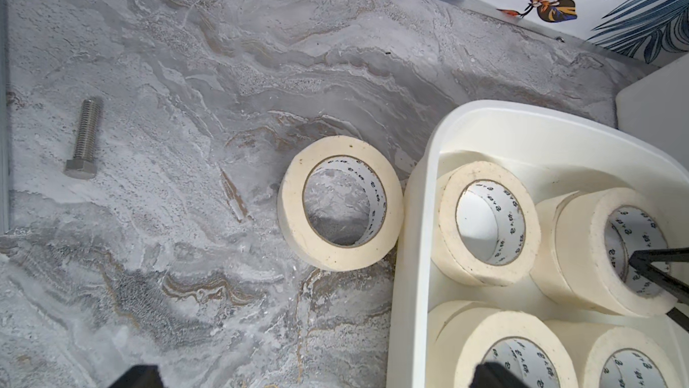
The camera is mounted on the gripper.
Q: Along the horizontal axis, does the gripper sit right of the bolt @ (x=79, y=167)?
A. Yes
B. No
A: A
Q: If the gripper's fingertips can travel only 15 cm, is the roll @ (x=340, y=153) out of reach?
A. Yes
B. No
A: A
Q: Will moving the gripper forward by 33 cm undershoot the bolt at the fingertips?
A. No
B. Yes
A: A
